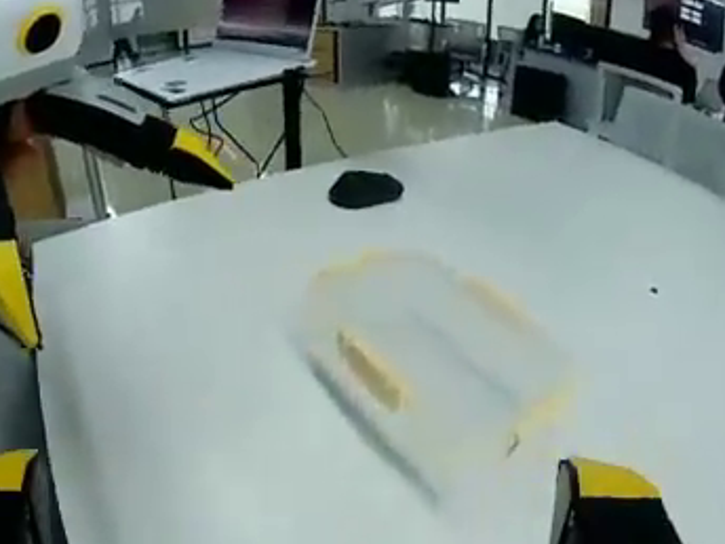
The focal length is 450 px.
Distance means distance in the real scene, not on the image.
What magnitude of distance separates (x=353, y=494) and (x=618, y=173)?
80.5 centimetres

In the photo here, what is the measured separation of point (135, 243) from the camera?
46.5 cm

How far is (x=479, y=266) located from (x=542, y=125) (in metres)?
0.727

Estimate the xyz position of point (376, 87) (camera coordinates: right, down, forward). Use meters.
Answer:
(0.210, -2.161, 4.922)

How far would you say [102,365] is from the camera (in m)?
0.312

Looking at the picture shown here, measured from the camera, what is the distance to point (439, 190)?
62.8cm

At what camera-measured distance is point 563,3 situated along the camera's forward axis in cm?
396.4

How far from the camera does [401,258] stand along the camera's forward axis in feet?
1.552

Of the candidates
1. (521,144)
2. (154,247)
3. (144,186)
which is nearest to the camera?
(154,247)

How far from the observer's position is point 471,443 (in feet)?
0.946

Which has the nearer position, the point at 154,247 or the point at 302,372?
the point at 302,372

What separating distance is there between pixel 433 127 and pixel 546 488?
3.696m

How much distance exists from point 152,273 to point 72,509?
0.267 meters

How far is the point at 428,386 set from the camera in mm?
331

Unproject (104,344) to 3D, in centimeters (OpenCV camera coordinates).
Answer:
(-21.9, 6.6, 33.2)

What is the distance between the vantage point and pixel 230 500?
23.8cm

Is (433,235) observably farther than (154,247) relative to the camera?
Yes

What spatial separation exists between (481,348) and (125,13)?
5370 mm

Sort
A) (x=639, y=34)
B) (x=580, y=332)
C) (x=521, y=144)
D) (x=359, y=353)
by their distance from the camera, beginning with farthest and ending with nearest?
(x=639, y=34) > (x=521, y=144) > (x=580, y=332) > (x=359, y=353)

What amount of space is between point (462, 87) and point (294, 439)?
536.2 cm

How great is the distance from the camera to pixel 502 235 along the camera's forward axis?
53.0cm

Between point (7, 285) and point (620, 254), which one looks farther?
point (620, 254)

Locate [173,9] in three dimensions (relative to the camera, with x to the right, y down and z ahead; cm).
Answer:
(-208.6, -304.6, 412.8)
